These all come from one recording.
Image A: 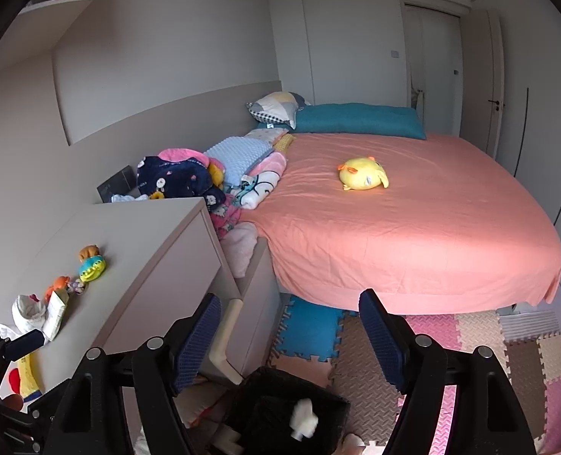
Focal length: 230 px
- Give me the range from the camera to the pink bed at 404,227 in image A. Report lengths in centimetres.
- 72.1 centimetres
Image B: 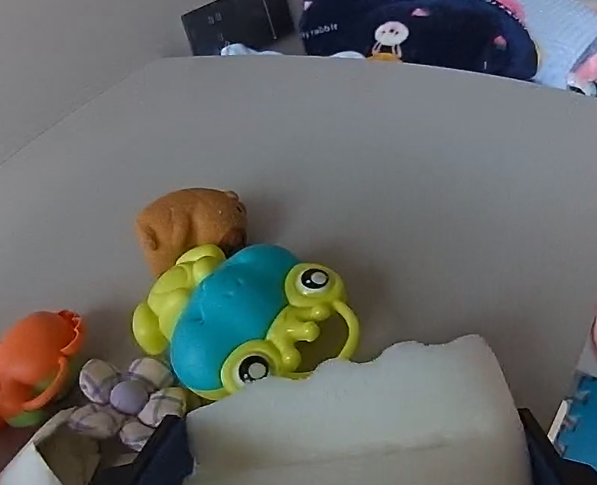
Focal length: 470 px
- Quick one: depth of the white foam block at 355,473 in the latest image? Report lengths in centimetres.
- 9.1 centimetres
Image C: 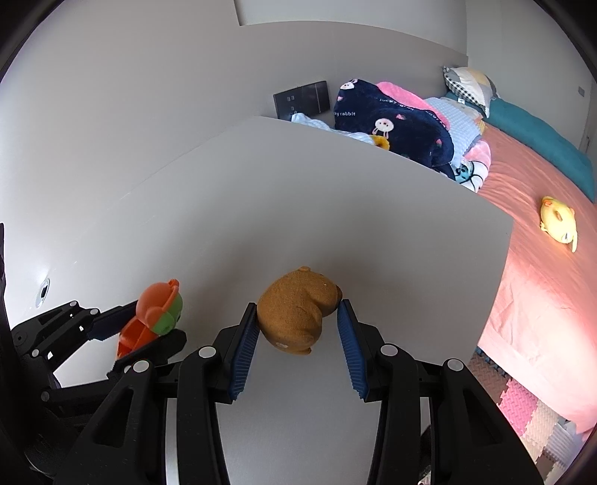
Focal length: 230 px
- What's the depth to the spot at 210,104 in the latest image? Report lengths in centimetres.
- 34.3 centimetres
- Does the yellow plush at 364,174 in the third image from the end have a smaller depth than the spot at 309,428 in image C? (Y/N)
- N
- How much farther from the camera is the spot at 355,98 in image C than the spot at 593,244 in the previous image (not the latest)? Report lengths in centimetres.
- 28.7 centimetres
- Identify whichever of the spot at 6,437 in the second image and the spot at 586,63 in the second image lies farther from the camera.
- the spot at 586,63 in the second image
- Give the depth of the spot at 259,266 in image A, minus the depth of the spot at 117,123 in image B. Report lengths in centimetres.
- 41.5 centimetres
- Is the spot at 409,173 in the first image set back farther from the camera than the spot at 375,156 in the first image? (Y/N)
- N
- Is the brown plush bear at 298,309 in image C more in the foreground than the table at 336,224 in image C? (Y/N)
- Y
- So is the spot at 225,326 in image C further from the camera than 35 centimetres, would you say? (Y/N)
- N
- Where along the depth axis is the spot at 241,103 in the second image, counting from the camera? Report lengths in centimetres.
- 32.4 centimetres
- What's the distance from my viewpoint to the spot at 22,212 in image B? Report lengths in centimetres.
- 29.5 centimetres
